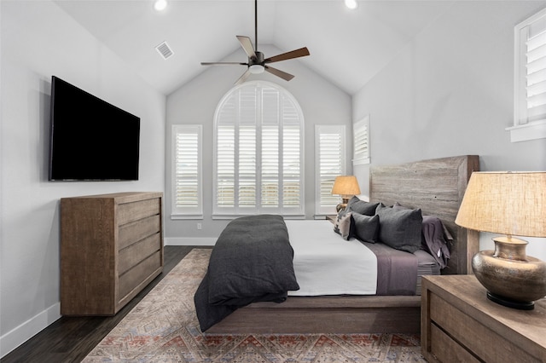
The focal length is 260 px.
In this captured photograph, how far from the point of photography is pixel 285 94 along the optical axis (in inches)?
183

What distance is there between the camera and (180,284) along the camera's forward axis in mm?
2951

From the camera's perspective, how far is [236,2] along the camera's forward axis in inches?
135

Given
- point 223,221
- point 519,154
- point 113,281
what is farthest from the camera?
point 223,221

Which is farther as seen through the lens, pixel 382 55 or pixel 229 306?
pixel 382 55

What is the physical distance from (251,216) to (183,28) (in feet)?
8.55

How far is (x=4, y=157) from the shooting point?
1793 millimetres

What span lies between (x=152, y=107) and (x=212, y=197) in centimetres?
176

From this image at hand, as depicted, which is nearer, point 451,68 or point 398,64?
point 451,68

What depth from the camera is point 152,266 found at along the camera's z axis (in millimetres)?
3049

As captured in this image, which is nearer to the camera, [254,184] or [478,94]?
[478,94]

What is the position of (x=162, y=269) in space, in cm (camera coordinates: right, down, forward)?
(-145, 116, 335)

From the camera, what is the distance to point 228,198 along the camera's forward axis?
464 centimetres

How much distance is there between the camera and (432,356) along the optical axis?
158 cm

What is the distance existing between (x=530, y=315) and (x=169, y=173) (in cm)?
465

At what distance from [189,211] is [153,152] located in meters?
1.19

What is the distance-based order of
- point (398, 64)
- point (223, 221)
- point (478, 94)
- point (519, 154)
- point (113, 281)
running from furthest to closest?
point (223, 221) > point (398, 64) > point (113, 281) > point (478, 94) > point (519, 154)

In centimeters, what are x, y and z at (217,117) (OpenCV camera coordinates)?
(-100, -117, 463)

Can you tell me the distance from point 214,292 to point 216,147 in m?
3.18

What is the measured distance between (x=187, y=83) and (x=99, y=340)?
400 cm

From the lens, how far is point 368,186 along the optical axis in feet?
12.6

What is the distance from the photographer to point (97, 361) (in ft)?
5.60

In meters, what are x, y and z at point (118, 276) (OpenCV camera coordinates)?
(-1.40, 0.86, 2.32)
